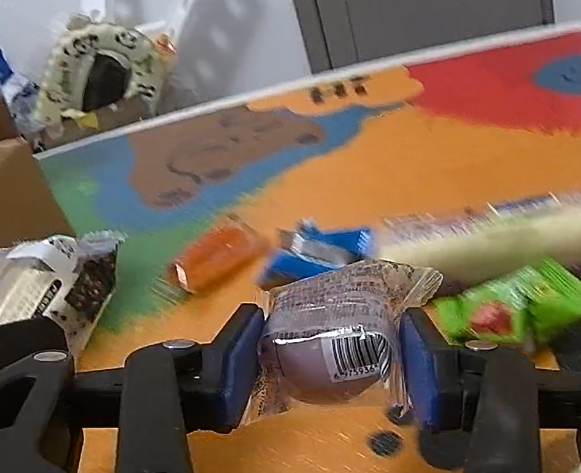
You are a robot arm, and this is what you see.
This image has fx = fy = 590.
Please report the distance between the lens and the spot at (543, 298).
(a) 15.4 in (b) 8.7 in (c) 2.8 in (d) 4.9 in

b

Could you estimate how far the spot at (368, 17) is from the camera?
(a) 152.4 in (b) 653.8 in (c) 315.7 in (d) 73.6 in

d

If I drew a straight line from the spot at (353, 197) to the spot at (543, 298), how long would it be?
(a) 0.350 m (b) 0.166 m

b

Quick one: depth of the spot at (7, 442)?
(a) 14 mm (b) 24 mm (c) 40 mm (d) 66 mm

d

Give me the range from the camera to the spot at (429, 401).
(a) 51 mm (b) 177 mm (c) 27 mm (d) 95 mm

d

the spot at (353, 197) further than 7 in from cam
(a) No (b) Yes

b

